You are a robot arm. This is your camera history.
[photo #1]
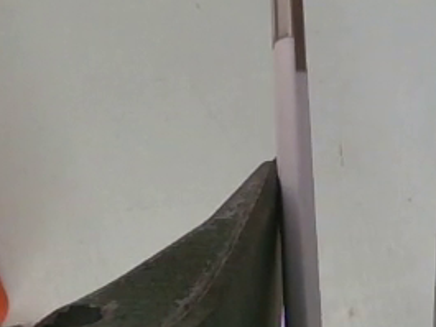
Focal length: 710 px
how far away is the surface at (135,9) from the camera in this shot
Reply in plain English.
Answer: The surface at (135,9) sits about 26.3 centimetres away.
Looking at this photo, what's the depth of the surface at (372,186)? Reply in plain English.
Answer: Looks like 27.1 centimetres.
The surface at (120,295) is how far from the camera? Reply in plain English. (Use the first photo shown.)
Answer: It's about 8.9 centimetres away.
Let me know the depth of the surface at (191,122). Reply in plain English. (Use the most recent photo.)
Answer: Roughly 27.3 centimetres from the viewpoint.
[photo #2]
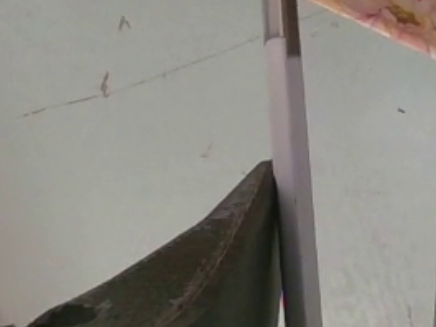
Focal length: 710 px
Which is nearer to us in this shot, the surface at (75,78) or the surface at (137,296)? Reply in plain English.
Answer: The closer one is the surface at (137,296).
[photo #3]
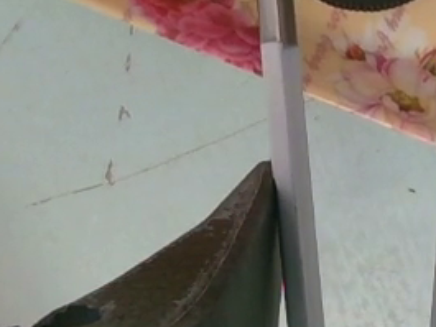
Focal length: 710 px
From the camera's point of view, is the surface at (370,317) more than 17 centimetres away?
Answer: yes
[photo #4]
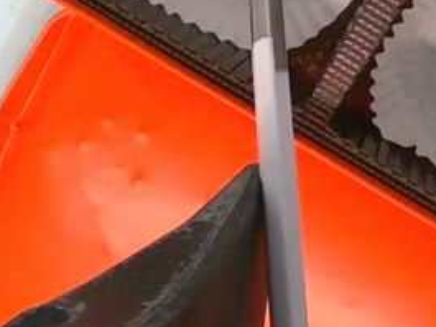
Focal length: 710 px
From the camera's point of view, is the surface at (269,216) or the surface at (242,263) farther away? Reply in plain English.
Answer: The surface at (269,216) sits farther back.
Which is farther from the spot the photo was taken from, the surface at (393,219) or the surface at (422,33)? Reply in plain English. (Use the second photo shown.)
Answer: The more distant is the surface at (393,219).
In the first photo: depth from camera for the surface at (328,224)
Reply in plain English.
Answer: Roughly 27.8 centimetres.
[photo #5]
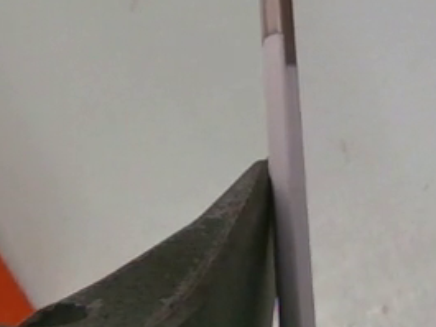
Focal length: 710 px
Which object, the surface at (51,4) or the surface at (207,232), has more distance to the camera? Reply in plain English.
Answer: The surface at (51,4) is farther.
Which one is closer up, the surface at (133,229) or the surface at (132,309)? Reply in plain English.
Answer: The surface at (132,309) is in front.
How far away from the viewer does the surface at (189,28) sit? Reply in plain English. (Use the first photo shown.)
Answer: Looks like 26.2 centimetres.
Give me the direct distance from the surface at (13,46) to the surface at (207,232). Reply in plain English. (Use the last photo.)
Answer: 18.0 centimetres or so.
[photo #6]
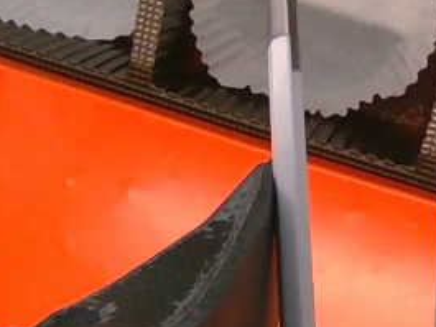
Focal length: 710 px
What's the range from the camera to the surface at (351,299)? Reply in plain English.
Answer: Depth: 30.5 centimetres.
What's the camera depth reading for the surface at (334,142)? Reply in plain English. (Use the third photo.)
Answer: It's roughly 20.6 centimetres from the lens.
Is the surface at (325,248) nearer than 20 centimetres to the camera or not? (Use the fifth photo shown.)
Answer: no
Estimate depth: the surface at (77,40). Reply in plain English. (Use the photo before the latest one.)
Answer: Approximately 26.0 centimetres.
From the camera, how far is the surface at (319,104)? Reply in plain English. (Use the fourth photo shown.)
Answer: That's 21.6 centimetres.
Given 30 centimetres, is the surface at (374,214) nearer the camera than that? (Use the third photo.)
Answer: yes
